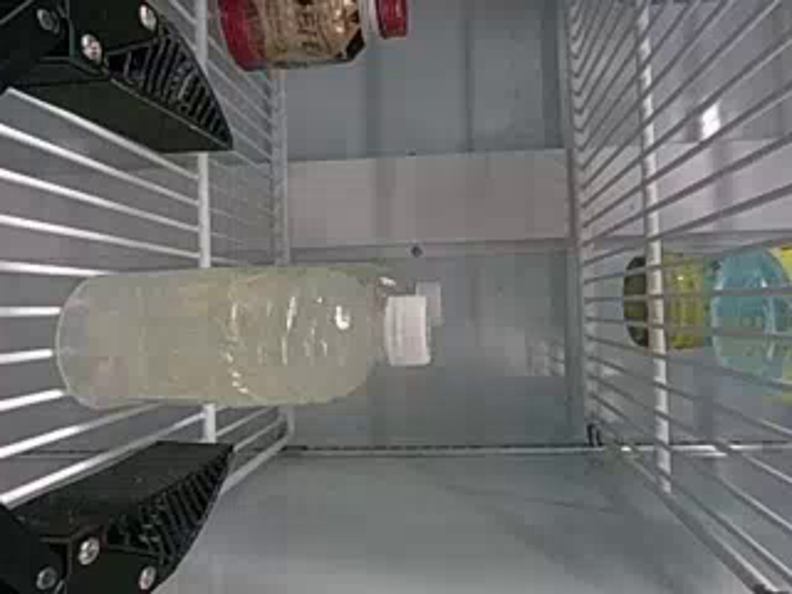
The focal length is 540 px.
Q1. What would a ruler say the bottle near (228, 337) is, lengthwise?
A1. I'd put the bottle near (228, 337) at 14.8 cm.

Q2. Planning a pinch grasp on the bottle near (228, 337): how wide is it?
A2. 5.8 cm, roughly.

